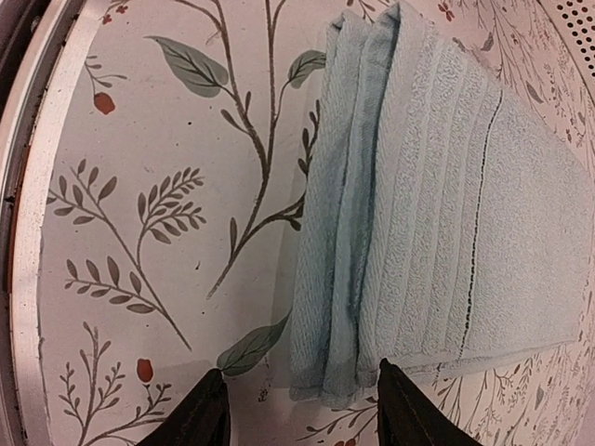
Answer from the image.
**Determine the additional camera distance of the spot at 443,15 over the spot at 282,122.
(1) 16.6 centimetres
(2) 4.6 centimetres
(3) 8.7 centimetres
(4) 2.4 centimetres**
2

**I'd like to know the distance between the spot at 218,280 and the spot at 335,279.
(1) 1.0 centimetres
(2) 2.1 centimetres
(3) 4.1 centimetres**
3

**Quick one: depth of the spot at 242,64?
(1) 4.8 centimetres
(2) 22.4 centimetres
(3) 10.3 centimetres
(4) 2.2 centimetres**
3

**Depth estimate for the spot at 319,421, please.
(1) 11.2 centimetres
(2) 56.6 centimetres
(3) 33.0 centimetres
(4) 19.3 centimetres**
1

